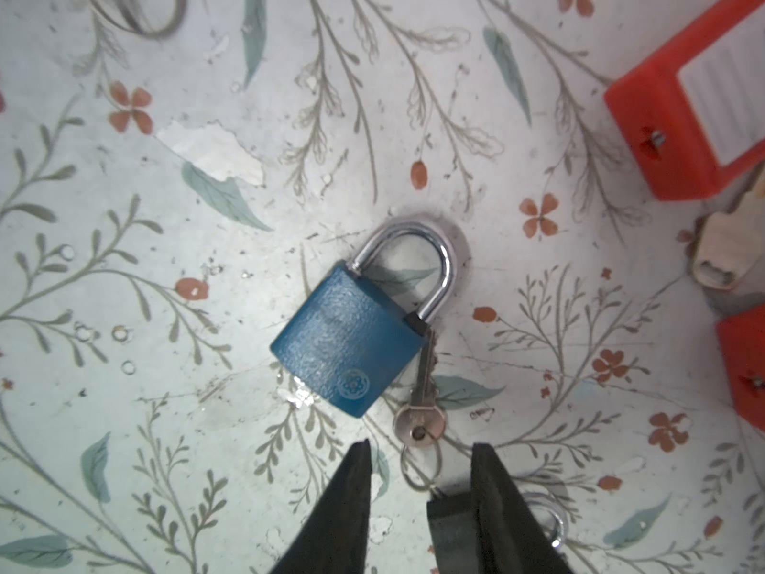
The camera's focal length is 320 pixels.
If the robot turns its camera a little to the left, does the pale key located at (x=731, y=243) move toward the middle of the view?
no
If only the left half of the picture were kept, would the pale key located at (x=731, y=243) be cropped out?
yes
